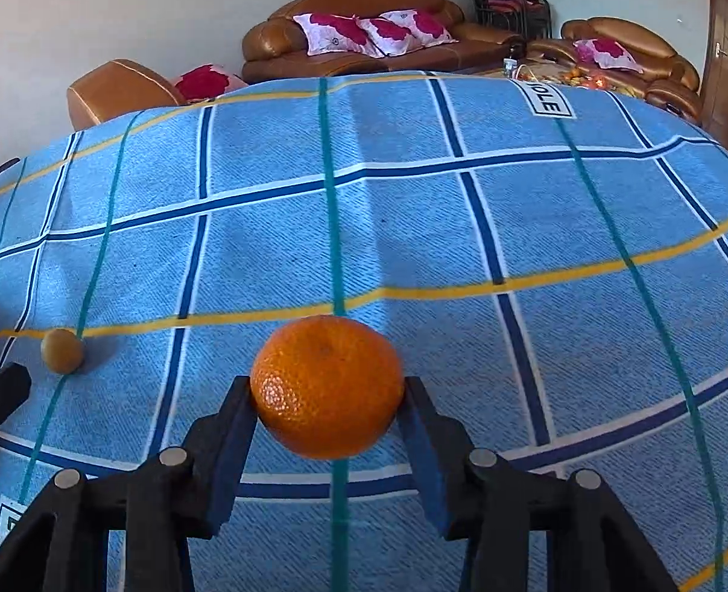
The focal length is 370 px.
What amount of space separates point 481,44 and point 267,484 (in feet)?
9.898

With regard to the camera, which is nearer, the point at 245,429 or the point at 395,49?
the point at 245,429

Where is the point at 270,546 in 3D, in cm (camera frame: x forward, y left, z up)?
(10.0, 2.9, -8.4)

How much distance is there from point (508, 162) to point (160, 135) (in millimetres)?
226

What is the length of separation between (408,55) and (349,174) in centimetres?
223.9

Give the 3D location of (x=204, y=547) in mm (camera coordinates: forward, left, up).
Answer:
(99, 53, -89)

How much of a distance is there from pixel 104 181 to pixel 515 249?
0.890ft

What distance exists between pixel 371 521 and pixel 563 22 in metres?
4.123

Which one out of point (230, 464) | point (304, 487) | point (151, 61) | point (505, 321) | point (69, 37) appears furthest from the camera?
point (151, 61)

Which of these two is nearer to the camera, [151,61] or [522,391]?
[522,391]

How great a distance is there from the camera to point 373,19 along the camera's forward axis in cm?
195.6

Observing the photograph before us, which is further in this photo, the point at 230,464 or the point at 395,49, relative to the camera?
the point at 395,49

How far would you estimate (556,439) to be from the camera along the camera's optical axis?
11.7 centimetres

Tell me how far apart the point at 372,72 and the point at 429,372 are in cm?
201.9

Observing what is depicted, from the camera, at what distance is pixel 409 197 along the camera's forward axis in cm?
19.1

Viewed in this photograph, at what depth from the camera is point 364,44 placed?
183.1 centimetres

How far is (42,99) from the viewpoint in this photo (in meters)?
1.311

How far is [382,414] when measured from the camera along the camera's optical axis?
0.099 metres

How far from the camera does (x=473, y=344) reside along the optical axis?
14.6 centimetres

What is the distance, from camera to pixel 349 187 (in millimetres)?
195

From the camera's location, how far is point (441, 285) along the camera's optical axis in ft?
0.540

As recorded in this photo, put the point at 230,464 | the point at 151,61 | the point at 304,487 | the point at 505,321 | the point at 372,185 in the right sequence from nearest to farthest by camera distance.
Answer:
the point at 230,464 < the point at 304,487 < the point at 505,321 < the point at 372,185 < the point at 151,61

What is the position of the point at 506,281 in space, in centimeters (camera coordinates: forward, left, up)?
(16.2, -6.6, 0.6)
